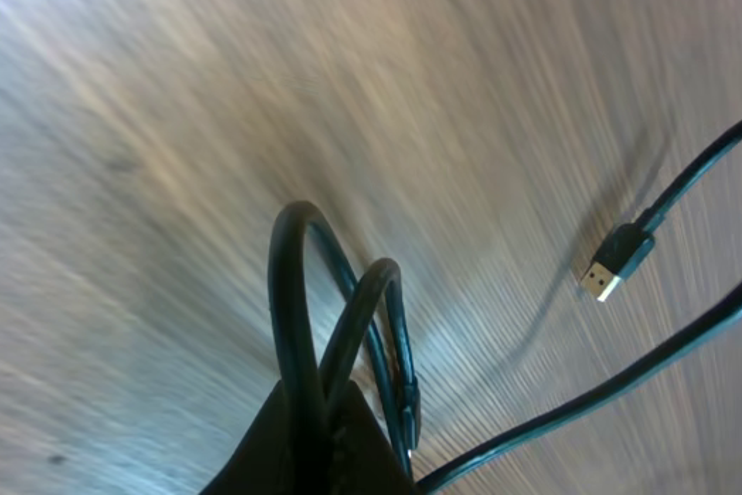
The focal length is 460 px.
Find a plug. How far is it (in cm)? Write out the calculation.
Pixel: (628, 244)
Opposite edges: (590, 291), (640, 228)
Size in pixels = √((640 − 590)² + (291 − 228)²) = 80 px
Real size ≈ 3.3 cm
Distance from the camera = focal length × real size ÷ size in pixels = 460 × 3.3 ÷ 80 = 19.0 cm
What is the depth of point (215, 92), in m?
0.116
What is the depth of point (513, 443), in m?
0.223
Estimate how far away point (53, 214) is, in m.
0.112
